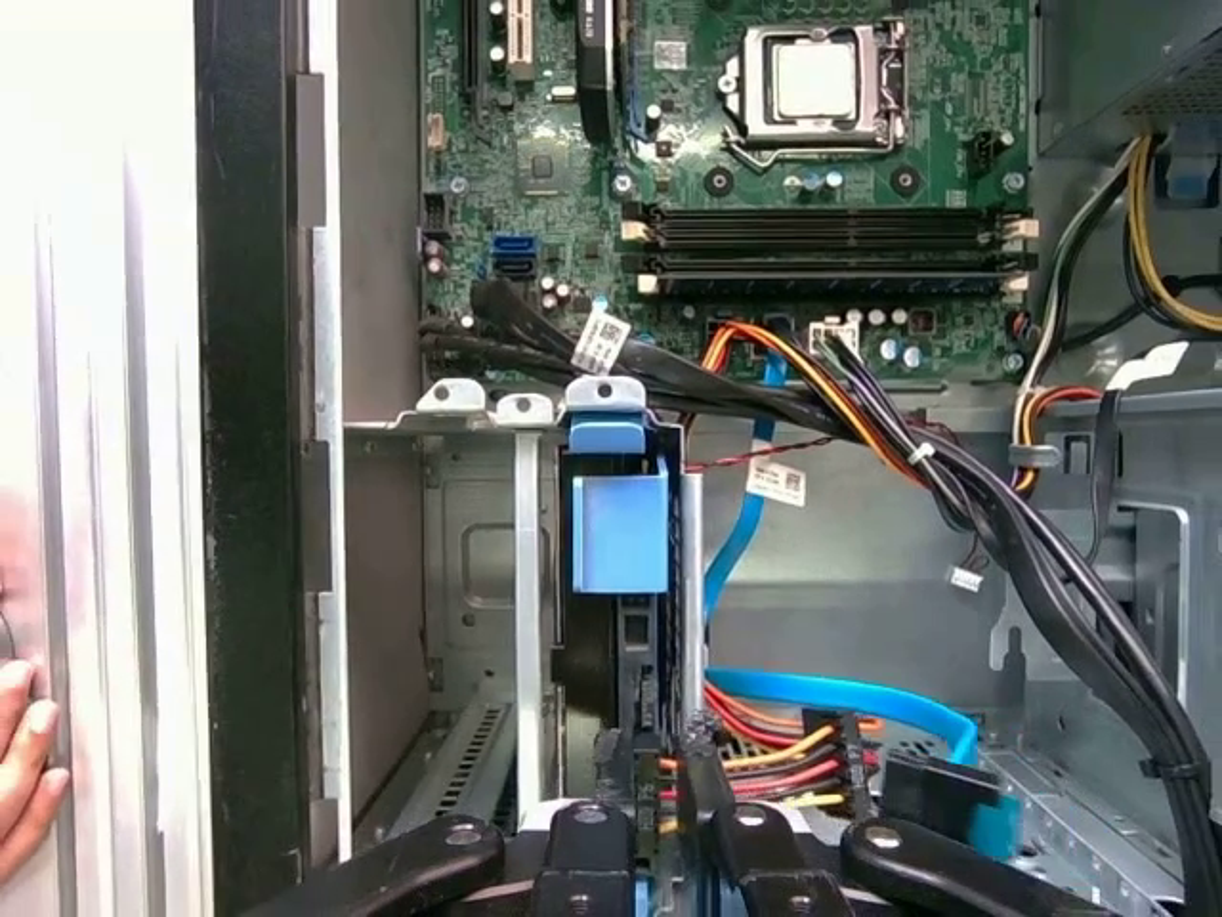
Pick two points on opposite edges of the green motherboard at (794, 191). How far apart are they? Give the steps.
Real span: about 24.0 cm
Edges: (426, 191), (1026, 191)
Span in the image = 1026 - 426 = 600 px
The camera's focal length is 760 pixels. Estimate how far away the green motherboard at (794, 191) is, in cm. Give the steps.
Distance = focal length * real span / span in the image = 760 * 24.0 / 600 = 30.4 cm
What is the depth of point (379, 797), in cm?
23.3
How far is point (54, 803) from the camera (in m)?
0.329
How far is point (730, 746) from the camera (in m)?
0.218
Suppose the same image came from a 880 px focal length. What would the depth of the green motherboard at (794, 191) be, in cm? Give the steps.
Distance = focal length * real span / span in the image = 880 * 24.0 / 600 = 35.2 cm
